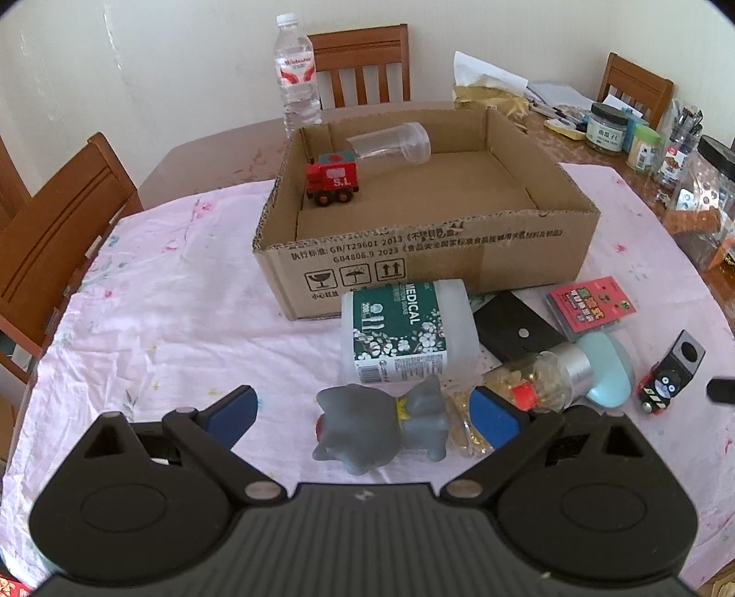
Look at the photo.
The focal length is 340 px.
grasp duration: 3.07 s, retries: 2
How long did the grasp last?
The grasp lasted 3.07 s.
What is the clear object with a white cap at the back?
It is a plastic water bottle.
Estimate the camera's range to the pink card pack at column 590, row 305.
23.4 centimeters.
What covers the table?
A pale pink floral tablecloth covers most of it.
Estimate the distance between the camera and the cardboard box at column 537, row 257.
22.9 centimeters.
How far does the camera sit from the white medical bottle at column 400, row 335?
20.0 centimeters.
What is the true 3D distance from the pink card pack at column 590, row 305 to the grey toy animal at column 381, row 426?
19.6 centimeters.
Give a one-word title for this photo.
Tabletop
